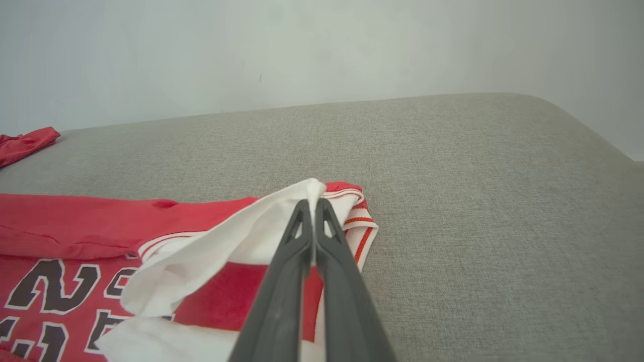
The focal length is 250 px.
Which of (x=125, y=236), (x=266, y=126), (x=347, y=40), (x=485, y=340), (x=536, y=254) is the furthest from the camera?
(x=347, y=40)

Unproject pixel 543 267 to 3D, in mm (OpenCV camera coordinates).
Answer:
(149, 46, 162)

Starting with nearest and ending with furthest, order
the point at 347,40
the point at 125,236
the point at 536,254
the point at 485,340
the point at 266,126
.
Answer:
the point at 485,340 < the point at 536,254 < the point at 125,236 < the point at 266,126 < the point at 347,40

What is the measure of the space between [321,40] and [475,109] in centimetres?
33.2

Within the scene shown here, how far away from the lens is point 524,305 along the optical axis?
5.81 inches

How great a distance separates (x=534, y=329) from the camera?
139 mm

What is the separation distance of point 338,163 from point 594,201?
22.3 cm

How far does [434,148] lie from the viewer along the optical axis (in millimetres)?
265

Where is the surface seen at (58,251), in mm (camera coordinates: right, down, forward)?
(-220, 44, 196)

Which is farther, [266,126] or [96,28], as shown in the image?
[96,28]

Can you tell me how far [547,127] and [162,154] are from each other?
478mm

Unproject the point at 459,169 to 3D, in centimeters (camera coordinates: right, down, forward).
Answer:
(13.1, -2.9, 23.6)

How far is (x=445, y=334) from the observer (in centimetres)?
14.3

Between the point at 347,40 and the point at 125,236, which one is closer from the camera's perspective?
the point at 125,236

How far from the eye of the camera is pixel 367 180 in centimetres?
23.5

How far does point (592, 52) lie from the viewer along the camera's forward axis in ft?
1.49

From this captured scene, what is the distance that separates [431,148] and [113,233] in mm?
309

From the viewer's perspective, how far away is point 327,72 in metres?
0.53

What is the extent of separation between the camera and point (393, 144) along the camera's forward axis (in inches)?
10.85

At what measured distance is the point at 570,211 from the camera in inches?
7.50

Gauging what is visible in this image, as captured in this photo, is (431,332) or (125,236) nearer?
(431,332)

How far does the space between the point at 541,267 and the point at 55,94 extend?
3.364 feet

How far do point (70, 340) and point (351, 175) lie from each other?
0.821 feet
